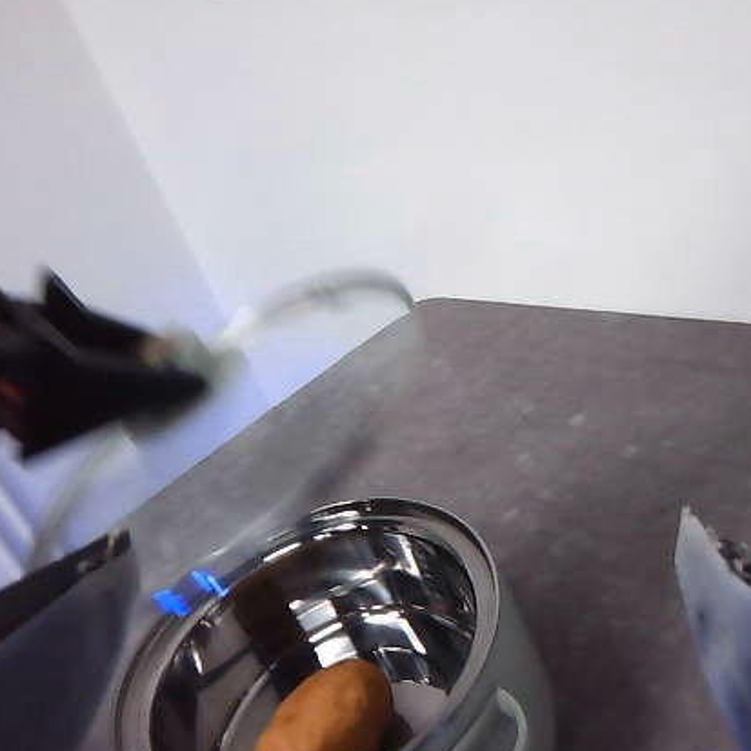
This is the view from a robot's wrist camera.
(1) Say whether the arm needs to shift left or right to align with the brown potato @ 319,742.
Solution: Left, judging by the image.
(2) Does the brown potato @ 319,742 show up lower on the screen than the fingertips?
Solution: Yes.
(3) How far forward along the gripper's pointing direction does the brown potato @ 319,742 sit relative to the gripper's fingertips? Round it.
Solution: 9 inches in the pointing direction.
